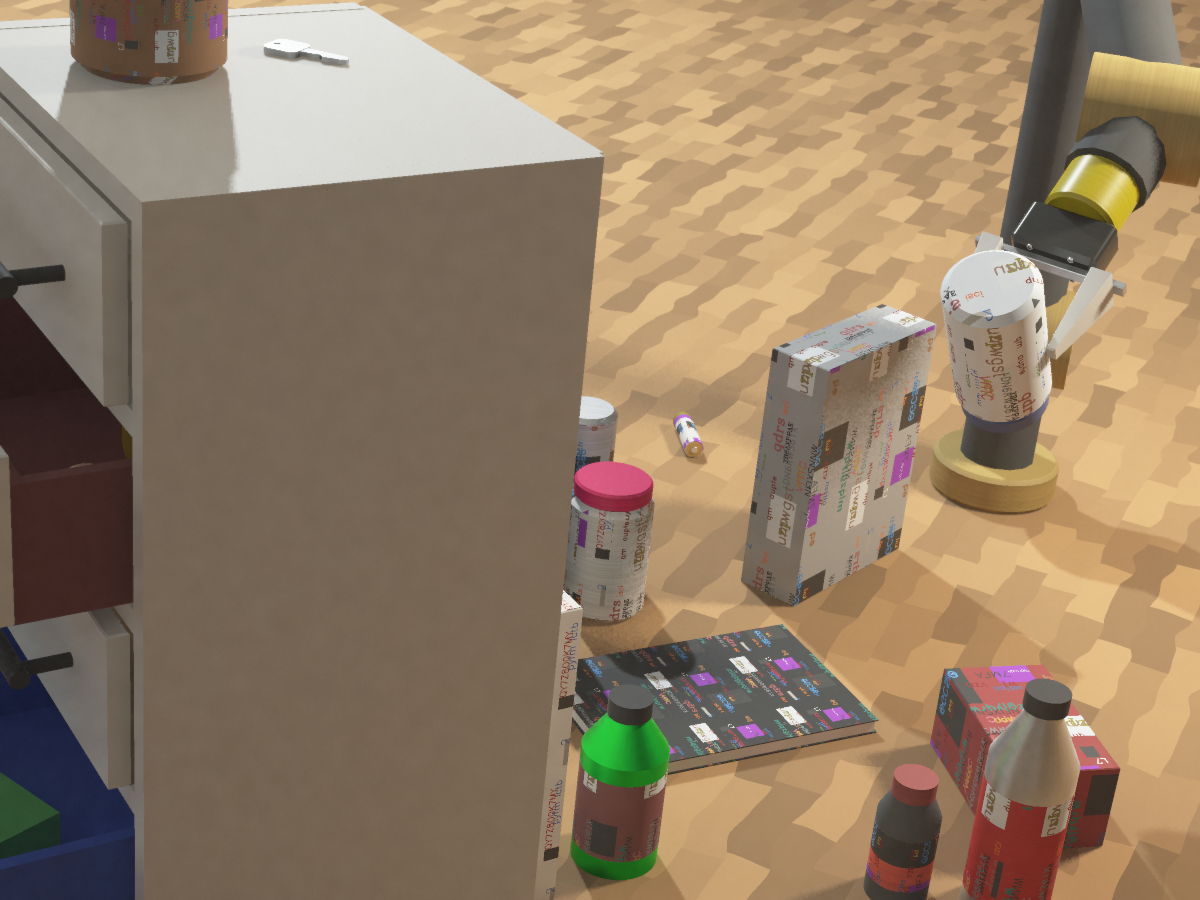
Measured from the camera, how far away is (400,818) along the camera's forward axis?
1.175 m

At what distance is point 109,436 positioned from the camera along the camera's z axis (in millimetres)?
1208

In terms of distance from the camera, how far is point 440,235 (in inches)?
40.47

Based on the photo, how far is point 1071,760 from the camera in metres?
1.384

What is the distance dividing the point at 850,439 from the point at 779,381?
83 millimetres

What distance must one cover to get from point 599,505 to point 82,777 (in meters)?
0.541

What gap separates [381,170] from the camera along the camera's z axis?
3.307 feet

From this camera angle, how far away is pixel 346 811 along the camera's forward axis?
1.153 meters

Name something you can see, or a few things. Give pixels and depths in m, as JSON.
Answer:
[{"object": "bottle", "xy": [1024, 801], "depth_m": 1.382}]

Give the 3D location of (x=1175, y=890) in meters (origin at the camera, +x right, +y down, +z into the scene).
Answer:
(0.401, 0.307, 1.486)

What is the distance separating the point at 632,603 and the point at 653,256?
33.69 inches

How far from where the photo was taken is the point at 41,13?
3.217 metres

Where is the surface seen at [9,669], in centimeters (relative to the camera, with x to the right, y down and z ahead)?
(-30.2, 11.2, 109.3)

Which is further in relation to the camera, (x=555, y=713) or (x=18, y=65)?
(x=555, y=713)

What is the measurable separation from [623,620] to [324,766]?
0.642 metres

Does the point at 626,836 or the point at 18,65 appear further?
the point at 626,836

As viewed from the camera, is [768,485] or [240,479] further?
[768,485]

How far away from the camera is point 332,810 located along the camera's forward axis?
1.147m
